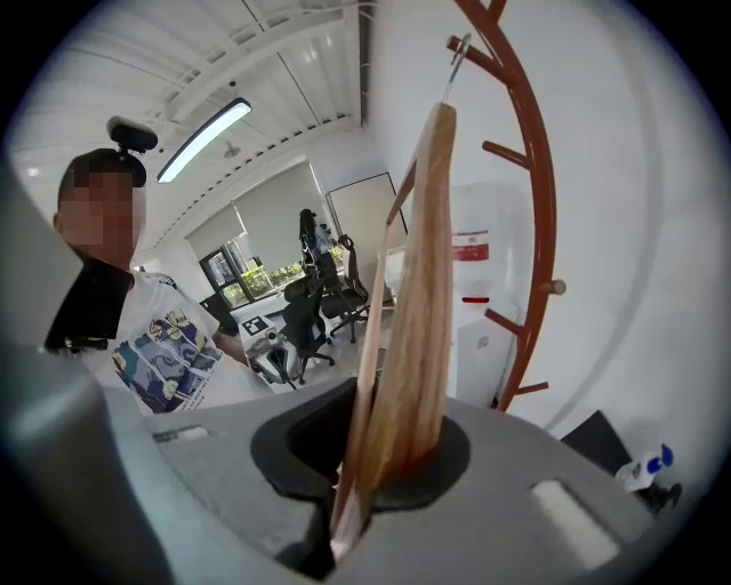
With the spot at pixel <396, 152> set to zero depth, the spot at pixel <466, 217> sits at -1.0 m.
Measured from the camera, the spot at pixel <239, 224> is 2.8 m away.
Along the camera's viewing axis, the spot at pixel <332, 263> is 2.6 m out.
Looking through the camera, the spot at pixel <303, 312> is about 1.3 m away.
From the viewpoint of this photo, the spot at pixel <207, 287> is 3.2 m away.
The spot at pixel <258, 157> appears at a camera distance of 2.2 m.
